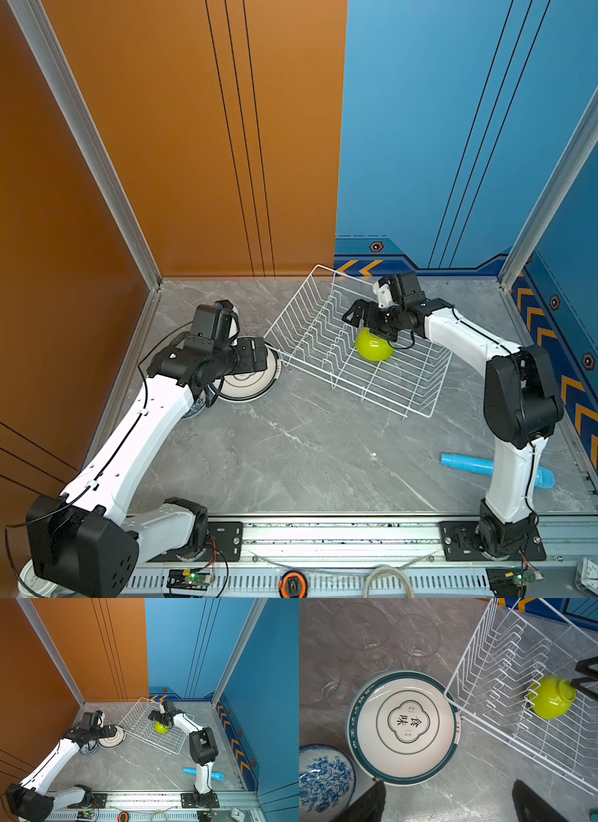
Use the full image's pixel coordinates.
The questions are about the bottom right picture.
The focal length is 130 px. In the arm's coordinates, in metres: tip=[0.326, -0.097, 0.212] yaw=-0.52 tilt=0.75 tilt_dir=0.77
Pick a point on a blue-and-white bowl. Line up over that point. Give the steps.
Blue-and-white bowl: at (307, 781)
Going straight down, the gripper lands at: (427, 764)
Error right in the picture ≈ -0.195 m
Error up in the picture ≈ -0.023 m
Picture right, in the arm's axes = (cos(yaw), sin(yaw)) = (cos(-0.52), sin(-0.52)) = (0.868, -0.497)
Picture up, in the arm's axes = (-sin(yaw), cos(yaw)) = (0.497, 0.868)
Move = error right · picture right + error up · picture up = -0.195 · (0.868, -0.497) + (-0.023) · (0.497, 0.868) = (-0.181, 0.077) m
New position = tip + move = (0.326, -0.097) + (-0.181, 0.077) = (0.145, -0.020) m
Distance to move = √((-0.181)² + 0.077²) = 0.197 m
Lined up already (within 0.02 m)? 0.197 ≥ 0.02, so no
